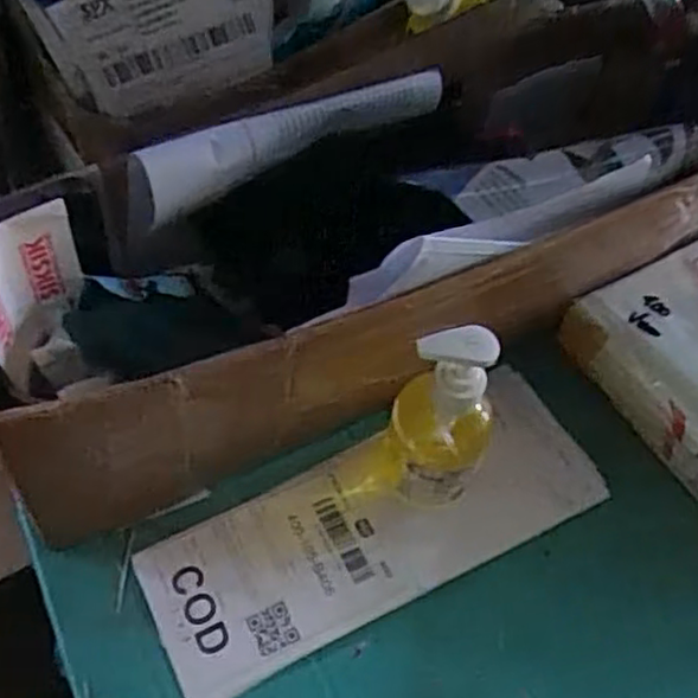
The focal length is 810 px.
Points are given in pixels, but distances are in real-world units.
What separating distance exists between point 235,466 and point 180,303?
11.0cm

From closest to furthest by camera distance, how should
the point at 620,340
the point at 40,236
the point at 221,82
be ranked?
1. the point at 40,236
2. the point at 221,82
3. the point at 620,340

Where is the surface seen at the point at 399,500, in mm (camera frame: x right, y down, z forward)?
(33, 100, 536)

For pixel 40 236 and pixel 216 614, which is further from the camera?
pixel 216 614

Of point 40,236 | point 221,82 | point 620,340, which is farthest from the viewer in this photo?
point 620,340

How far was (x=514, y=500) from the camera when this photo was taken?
0.541 m

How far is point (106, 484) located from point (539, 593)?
27.7 cm

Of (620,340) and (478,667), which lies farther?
(620,340)

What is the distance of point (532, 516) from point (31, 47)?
0.436m

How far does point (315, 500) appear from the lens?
532mm

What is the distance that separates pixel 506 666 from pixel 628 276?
29.0 cm

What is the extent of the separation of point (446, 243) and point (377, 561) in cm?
20.6

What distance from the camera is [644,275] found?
604mm

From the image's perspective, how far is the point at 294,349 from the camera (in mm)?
438

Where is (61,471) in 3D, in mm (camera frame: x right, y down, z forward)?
(-156, 66, 436)

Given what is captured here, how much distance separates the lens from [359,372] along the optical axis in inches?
19.64

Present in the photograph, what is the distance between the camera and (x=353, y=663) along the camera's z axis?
0.482m

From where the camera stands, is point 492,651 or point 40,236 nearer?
point 40,236

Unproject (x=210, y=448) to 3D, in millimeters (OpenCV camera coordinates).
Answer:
(-84, 60, 487)

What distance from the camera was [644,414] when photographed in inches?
22.09

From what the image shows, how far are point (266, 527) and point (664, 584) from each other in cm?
26.0

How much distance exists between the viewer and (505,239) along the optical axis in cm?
47.8

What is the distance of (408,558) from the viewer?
0.514 m
